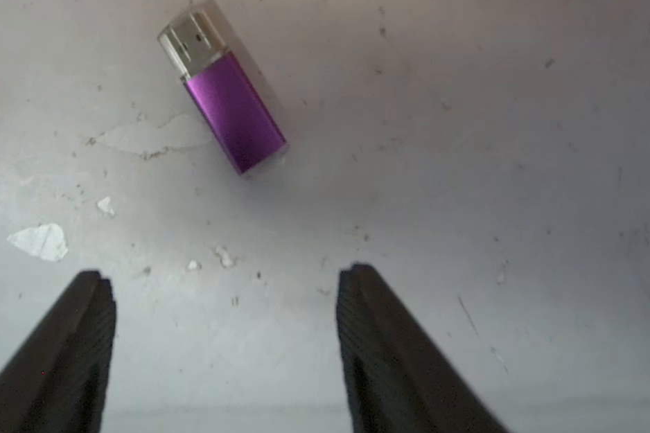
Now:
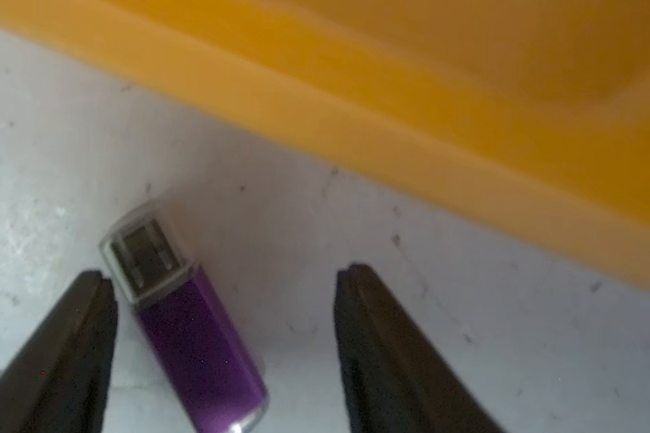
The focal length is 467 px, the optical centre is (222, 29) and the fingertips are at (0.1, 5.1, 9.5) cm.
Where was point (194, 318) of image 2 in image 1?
[228, 83]
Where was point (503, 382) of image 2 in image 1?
[475, 141]
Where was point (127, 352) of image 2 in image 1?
[182, 122]
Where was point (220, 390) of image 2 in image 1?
[251, 137]
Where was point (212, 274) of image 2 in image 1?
[241, 58]
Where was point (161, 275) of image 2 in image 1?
[204, 54]
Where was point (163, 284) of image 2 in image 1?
[205, 60]
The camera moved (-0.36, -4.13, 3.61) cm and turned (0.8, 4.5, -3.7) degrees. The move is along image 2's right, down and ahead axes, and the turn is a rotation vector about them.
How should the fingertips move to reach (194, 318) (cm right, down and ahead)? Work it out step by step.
Same point in image 1: (228, 83)
Lens distortion: small
With the camera's turn undone = (228, 83) rotated by (-0.8, -4.5, 3.7) degrees = (188, 89)
Disparity in y = 89 − 318 = -229 px
Pixels from centre = 89 − 29 = 60 px
Depth = (focal length × move down − pixels from centre × move ahead) / disparity = (467 × (-4.13) − 60 × 3.61) / (-229) = (-1928.71 − 216.6) / (-229) = -2145.31 / (-229) = 9.4 cm
Right of the camera ≈ -0.6 cm
Down from the camera ≈ 5.4 cm
Offset = (right, down, depth) − fingertips = (-0.6, 5.4, 9.4) − (0.1, 5.1, 9.5) = (-0.7, 0.3, -0.1) cm
Between the fingers? yes
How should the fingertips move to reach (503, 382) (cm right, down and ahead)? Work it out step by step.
Same point in image 1: (475, 141)
Lens distortion: small
With the camera's turn undone = (475, 141) rotated by (-0.8, -4.5, 3.7) degrees = (423, 158)
Disparity in y = 158 − 382 = -224 px
Pixels from centre = 158 − 29 = 129 px
Depth = (focal length × move down − pixels from centre × move ahead) / disparity = (467 × (-4.13) − 129 × 3.61) / (-224) = (-1928.71 − 465.69) / (-224) = -2394.4 / (-224) = 10.7 cm
Right of the camera ≈ 6.5 cm
Down from the camera ≈ 7.6 cm
Offset = (right, down, depth) − fingertips = (6.5, 7.6, 10.7) − (0.1, 5.1, 9.5) = (6.4, 2.5, 1.2) cm
Between the fingers? no
